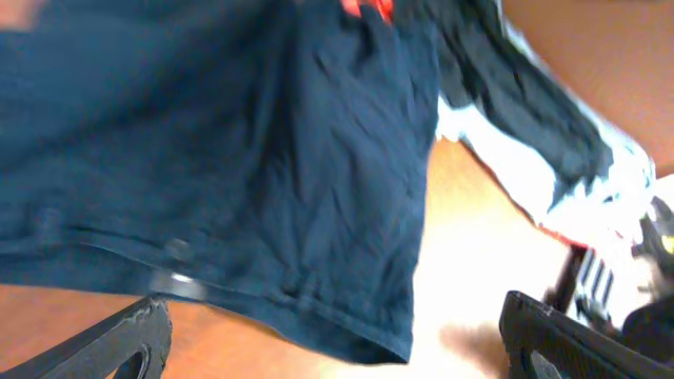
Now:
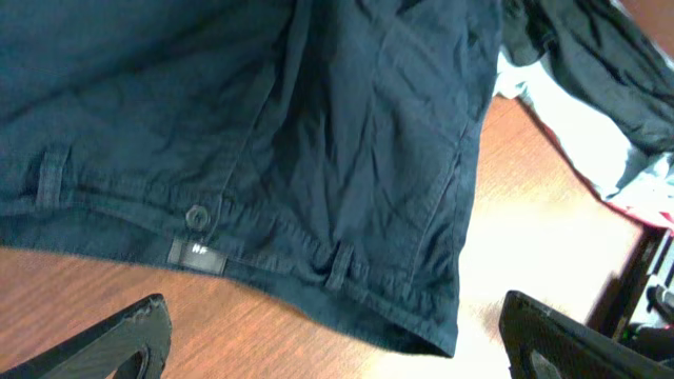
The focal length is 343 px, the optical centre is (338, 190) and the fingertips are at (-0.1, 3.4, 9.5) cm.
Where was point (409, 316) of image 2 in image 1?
[370, 328]
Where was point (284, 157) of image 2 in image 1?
[256, 196]
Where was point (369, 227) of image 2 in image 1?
[332, 254]
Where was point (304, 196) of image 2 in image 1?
[275, 229]
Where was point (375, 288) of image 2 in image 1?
[340, 306]
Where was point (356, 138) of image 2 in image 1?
[319, 177]
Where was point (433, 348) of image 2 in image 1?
[391, 355]
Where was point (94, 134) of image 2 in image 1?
[87, 180]
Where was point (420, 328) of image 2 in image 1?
[379, 338]
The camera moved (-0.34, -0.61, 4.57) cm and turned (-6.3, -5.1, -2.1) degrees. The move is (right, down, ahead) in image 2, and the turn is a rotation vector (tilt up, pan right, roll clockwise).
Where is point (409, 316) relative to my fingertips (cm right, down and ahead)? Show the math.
Same point in image 1: (370, 328)
Lens distortion: small
Without the rotation = (370, 328) rotated by (6.3, 5.1, 2.1) degrees = (395, 289)
Disparity in y = 289 - 316 = -27 px
Pixels from centre = 289 - 190 = 99 px
Depth = (focal length * move down - pixels from centre * move ahead) / disparity = (343 * (-0.61) - 99 * 4.57) / (-27) = (-209.23 - 452.43) / (-27) = -661.66 / (-27) = 24.5 cm
Right of the camera = (x - centre x) * depth / focal length = (409 - 338) * 24.5 / 343 = 5.1 cm
Down from the camera = (y - centre y) * depth / focal length = (316 - 190) * 24.5 / 343 = 9.0 cm
From the fingertips = (right, down, depth) - fingertips = (5.1, 9.0, 24.5) - (-0.1, 3.4, 9.5) = (5.2, 5.6, 15.0) cm
Between the fingers? no
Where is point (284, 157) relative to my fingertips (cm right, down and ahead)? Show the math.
Same point in image 1: (256, 196)
Lens distortion: small
Without the rotation = (256, 196) rotated by (6.3, 5.1, 2.1) degrees = (288, 156)
Disparity in x = 288 - 284 = 4 px, too small to triangulate
Depth ~ 28.3 cm
Right of the camera = (x - centre x) * depth / focal length = (284 - 338) * 28.3 / 343 = -4.5 cm
Down from the camera = (y - centre y) * depth / focal length = (157 - 190) * 28.3 / 343 = -2.7 cm
From the fingertips = (right, down, depth) - fingertips = (-4.5, -2.7, 28.3) - (-0.1, 3.4, 9.5) = (-4.4, -6.1, 18.8) cm
Between the fingers? no
